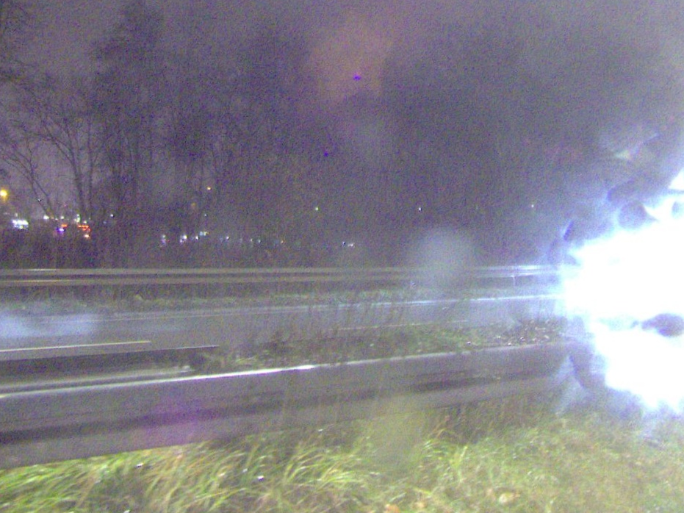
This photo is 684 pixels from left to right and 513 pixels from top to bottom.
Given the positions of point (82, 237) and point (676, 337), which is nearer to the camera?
point (676, 337)

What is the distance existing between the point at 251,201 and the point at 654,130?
27451 millimetres

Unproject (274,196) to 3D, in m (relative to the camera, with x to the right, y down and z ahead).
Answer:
(-2.01, -1.70, 21.13)

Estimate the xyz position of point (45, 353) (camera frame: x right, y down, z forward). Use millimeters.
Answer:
(-3391, 1070, 8105)

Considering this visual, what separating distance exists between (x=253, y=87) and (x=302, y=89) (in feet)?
16.8

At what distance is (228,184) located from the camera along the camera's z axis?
22681mm

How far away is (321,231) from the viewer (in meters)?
23.3

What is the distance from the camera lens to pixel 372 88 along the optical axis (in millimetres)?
57455

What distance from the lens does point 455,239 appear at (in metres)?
25.1

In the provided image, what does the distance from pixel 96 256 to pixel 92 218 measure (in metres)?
1.11

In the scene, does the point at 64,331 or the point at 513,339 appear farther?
the point at 64,331

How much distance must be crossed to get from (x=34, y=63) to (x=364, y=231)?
27.3 m

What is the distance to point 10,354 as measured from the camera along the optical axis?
779 cm

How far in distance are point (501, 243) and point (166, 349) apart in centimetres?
2072

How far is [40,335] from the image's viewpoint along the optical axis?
973cm

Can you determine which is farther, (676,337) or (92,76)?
(92,76)

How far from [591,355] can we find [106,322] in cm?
799

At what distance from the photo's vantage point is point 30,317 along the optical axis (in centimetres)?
1016

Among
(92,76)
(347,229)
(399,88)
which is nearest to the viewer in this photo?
(347,229)

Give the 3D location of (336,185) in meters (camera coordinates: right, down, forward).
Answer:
(-0.21, -2.18, 23.07)

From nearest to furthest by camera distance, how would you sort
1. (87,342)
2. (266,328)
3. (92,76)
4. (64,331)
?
(266,328)
(87,342)
(64,331)
(92,76)

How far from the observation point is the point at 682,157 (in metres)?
38.1

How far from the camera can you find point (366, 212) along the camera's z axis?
24025 millimetres
